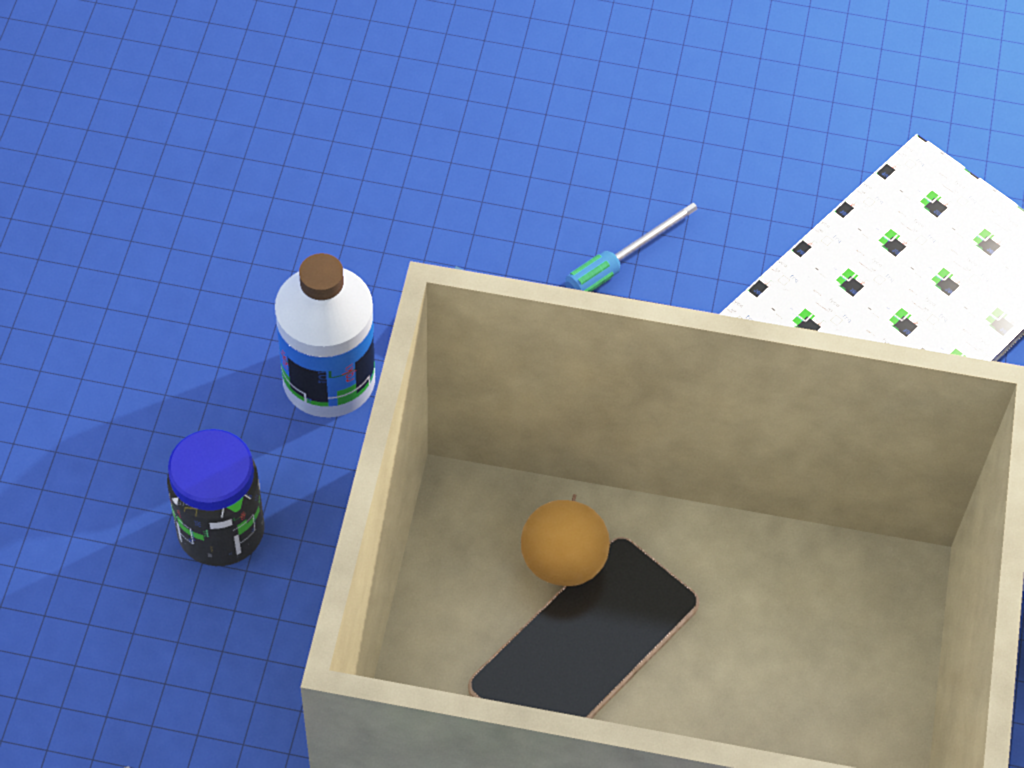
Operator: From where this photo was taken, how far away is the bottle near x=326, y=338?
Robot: Roughly 160 cm.
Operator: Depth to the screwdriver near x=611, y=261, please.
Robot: Looks like 173 cm.
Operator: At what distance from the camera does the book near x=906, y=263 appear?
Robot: It's 174 cm away.
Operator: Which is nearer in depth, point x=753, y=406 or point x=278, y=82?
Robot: Point x=753, y=406 is closer.
